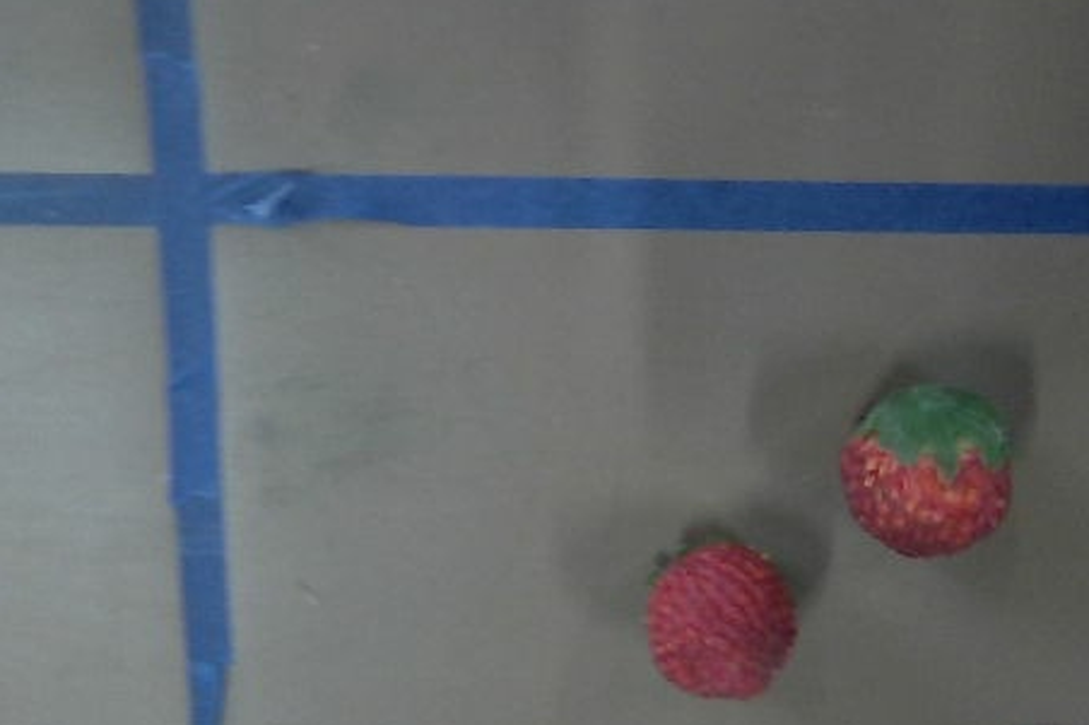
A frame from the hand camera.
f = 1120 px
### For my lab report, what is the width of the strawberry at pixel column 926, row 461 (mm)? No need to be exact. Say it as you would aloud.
Thirty millimetres

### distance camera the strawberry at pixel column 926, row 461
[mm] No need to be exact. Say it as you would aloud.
Two hundred seven millimetres

